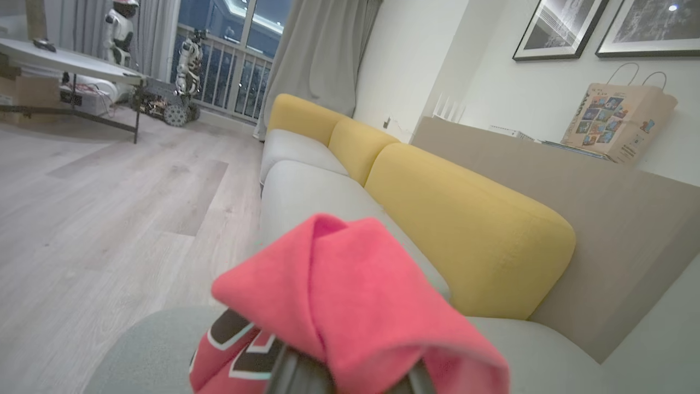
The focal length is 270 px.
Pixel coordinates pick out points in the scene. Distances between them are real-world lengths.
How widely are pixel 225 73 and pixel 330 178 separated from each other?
2.734 meters

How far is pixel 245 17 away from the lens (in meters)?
3.213

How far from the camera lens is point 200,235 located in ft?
4.059

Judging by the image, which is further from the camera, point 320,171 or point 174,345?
point 320,171

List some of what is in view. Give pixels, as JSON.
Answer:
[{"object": "jersey", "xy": [350, 307]}]

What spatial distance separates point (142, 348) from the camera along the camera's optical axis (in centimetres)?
37.8

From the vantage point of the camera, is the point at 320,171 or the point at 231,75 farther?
the point at 231,75

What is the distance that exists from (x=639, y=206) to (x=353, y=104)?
9.778 ft

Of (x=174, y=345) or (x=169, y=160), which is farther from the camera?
(x=169, y=160)

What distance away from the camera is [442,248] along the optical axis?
1009 mm

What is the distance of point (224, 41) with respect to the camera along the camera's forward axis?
10.521 feet

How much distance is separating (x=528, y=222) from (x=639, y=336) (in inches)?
17.08

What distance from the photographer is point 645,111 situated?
873mm

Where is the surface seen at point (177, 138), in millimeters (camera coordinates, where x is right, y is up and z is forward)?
(-1510, 519, 2385)

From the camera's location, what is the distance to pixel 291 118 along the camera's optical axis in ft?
8.839

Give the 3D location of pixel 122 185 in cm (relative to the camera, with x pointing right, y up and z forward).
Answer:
(-117.2, 6.5, 139.0)

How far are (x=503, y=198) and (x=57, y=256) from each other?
1472 millimetres

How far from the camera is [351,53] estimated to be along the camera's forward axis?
3.319m
